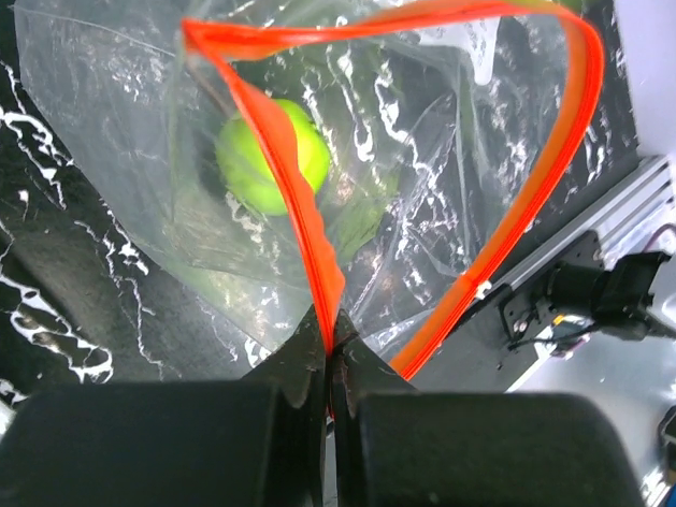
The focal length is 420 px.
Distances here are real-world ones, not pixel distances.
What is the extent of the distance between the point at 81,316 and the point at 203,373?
101 millimetres

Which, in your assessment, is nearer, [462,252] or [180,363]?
[180,363]

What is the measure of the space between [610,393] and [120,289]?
69.5 centimetres

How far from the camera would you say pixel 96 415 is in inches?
1.24

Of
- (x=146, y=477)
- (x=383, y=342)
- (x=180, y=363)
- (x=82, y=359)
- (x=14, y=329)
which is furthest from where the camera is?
(x=383, y=342)

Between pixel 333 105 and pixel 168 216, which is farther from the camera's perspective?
pixel 333 105

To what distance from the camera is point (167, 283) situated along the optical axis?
0.320 meters

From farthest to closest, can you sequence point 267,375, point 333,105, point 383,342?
point 383,342 > point 333,105 > point 267,375

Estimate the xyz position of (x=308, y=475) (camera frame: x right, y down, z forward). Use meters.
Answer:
(-0.004, 0.034, 0.063)

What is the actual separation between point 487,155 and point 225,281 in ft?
1.048

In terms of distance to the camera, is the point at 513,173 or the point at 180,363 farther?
the point at 513,173

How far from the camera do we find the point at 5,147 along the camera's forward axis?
0.872 feet

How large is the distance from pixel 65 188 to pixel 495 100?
42.6cm

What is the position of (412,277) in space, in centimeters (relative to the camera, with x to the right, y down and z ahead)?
(7.7, 2.5, 43.8)

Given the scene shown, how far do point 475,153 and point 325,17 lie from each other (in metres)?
0.213

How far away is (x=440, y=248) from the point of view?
17.79 inches

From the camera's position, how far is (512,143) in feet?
1.596

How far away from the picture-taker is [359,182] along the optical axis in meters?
0.400

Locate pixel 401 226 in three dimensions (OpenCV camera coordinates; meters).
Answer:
(0.064, -0.028, 0.426)

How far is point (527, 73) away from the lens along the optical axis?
48.3 centimetres

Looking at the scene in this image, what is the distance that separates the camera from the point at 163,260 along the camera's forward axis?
318mm

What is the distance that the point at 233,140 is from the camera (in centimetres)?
33.4

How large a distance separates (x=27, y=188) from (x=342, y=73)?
0.259m
